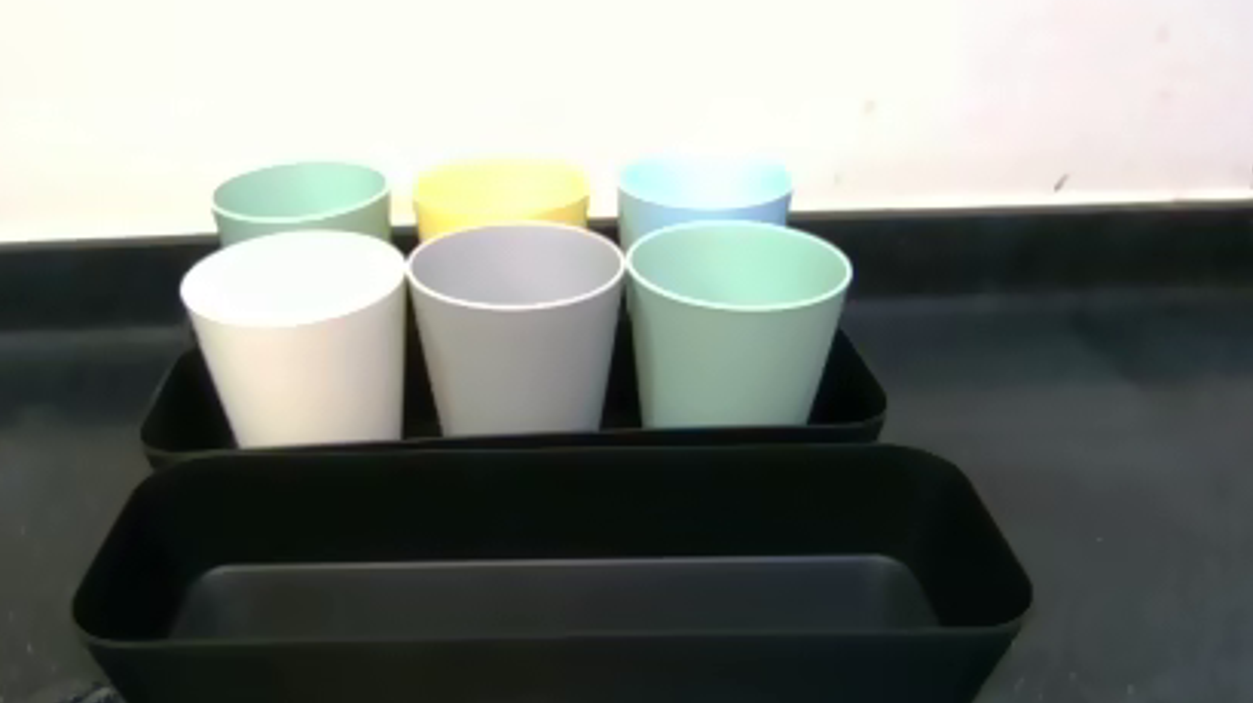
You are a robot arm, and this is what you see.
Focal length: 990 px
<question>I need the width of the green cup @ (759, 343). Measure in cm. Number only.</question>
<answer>6.7</answer>
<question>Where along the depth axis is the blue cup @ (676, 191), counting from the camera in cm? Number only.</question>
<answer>42.2</answer>
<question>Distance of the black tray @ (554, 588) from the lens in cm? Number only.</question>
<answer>32.6</answer>
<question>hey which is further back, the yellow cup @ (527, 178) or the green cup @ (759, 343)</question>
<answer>yellow cup</answer>
